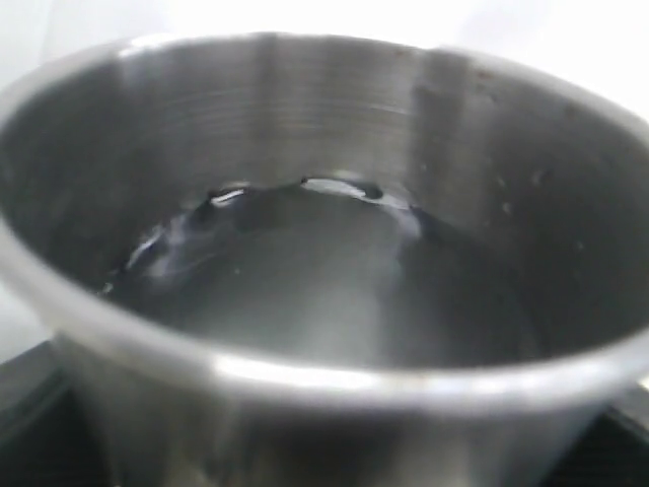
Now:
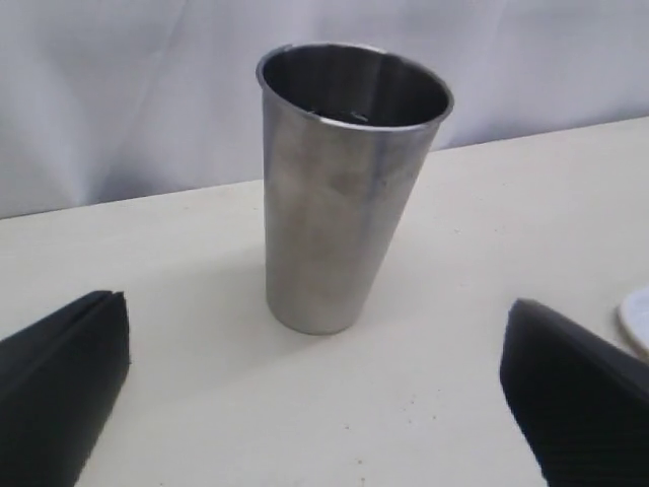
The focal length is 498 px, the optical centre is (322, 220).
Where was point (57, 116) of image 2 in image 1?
out of view
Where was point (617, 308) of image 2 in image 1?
out of view
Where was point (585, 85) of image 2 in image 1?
out of view
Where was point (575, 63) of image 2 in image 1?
out of view
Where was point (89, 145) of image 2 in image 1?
out of view
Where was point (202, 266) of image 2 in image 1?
out of view
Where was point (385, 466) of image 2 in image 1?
out of view
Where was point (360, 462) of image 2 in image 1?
out of view
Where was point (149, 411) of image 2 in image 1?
out of view
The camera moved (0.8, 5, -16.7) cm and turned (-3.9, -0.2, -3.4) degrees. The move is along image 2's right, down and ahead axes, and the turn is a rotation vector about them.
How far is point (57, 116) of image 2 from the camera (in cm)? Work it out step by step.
Match in image 1: out of view, so can't triangulate
Estimated depth ≈ 31.9 cm
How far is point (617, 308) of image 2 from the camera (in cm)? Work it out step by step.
Match in image 1: out of view, so can't triangulate
Estimated depth ≈ 35.3 cm
